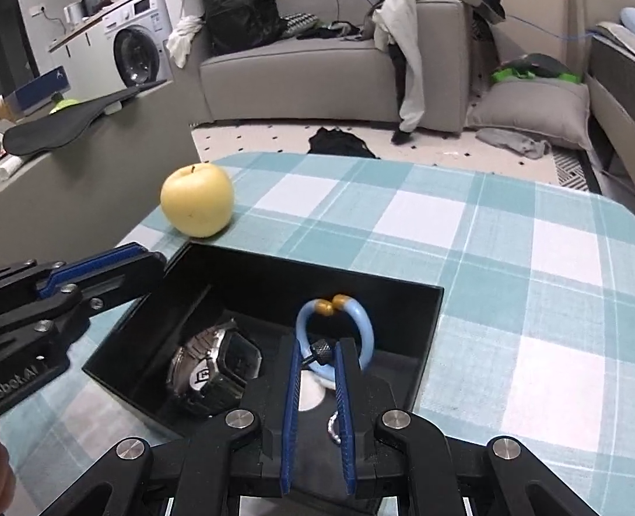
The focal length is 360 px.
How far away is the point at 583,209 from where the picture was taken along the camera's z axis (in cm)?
31.0

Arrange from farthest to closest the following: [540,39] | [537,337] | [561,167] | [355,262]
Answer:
[540,39]
[561,167]
[355,262]
[537,337]

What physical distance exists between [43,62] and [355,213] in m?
3.518

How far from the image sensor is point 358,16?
56.61 inches

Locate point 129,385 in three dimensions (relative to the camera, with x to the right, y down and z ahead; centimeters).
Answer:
(-12.3, 8.3, 20.1)

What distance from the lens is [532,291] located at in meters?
0.250

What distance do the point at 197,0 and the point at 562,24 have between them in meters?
1.862

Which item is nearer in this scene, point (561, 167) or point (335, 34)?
point (561, 167)

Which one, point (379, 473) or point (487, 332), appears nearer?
point (379, 473)

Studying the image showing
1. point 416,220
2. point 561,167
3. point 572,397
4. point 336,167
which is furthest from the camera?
point 561,167

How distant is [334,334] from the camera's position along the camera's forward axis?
0.799 ft

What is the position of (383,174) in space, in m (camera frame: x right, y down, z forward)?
(0.077, -0.098, 0.407)

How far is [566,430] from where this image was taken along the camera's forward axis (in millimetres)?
165

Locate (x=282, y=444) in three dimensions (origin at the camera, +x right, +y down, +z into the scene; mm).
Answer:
(-8, 43, 74)

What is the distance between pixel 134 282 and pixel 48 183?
1.030 feet

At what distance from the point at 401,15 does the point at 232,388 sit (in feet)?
3.797

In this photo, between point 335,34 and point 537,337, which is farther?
point 335,34

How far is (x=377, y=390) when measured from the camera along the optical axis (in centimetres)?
9.4

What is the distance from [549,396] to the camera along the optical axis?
0.185 metres

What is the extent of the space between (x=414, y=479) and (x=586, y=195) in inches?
16.21

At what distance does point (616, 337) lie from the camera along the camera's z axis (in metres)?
0.199

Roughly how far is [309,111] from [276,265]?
1314mm

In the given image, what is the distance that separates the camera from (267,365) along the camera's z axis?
0.237 meters
